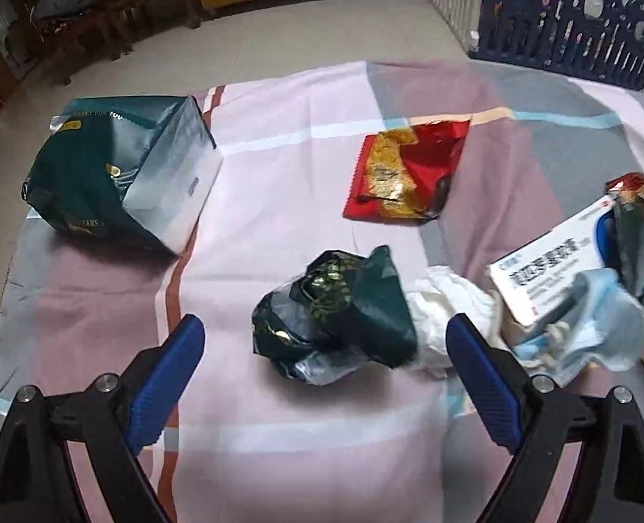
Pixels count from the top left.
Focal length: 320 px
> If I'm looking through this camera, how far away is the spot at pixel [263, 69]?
I'd say 115.3 cm.
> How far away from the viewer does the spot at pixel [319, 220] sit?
Somewhere near 19.8 cm.
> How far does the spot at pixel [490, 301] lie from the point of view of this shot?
Depth: 13.0 cm.
